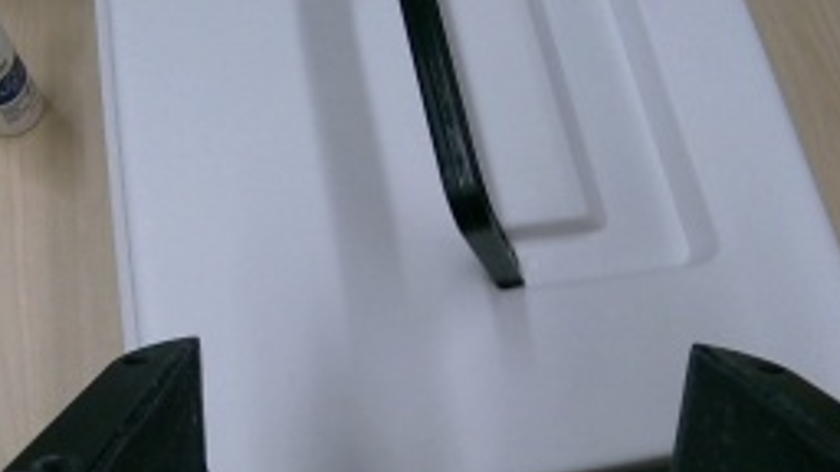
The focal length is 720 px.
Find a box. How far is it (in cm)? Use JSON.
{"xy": [333, 267], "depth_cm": 16.4}
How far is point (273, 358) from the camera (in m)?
0.156
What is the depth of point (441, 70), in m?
0.136
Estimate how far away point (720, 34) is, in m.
0.194
